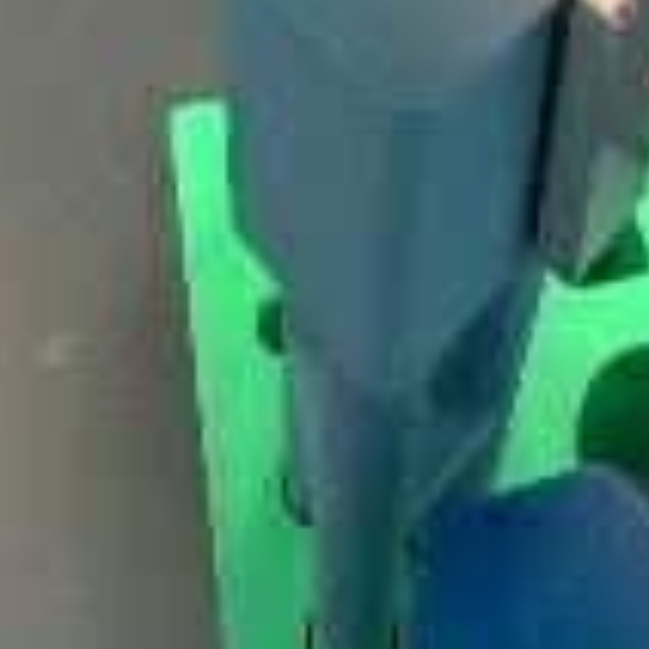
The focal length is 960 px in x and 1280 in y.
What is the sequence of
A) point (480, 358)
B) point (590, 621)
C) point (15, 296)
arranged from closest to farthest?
point (590, 621) < point (480, 358) < point (15, 296)

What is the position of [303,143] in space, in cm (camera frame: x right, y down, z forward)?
(-0.2, -1.6, 11.4)

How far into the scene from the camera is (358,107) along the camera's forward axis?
102 millimetres

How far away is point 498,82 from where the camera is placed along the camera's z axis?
104 mm

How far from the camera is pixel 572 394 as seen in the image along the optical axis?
0.833ft

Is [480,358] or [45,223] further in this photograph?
[45,223]

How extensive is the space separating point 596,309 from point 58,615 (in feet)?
0.544

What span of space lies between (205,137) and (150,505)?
8.5cm

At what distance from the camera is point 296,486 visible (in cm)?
23.1

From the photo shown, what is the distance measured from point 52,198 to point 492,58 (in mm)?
271

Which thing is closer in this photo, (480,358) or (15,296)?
(480,358)

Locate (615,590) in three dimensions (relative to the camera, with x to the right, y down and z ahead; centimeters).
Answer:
(3.8, 2.6, 12.4)

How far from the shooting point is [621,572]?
125 millimetres

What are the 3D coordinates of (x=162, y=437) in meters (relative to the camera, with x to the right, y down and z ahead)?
(-0.050, 0.026, 0.305)

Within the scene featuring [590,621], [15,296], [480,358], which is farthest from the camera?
[15,296]

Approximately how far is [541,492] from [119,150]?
0.847 feet

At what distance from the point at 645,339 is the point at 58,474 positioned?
0.581 ft

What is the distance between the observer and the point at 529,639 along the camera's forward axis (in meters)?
0.121

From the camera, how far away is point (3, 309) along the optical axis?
32.5 centimetres

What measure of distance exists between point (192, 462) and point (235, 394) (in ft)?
0.178

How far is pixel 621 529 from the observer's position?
127 mm

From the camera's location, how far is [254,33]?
112 millimetres
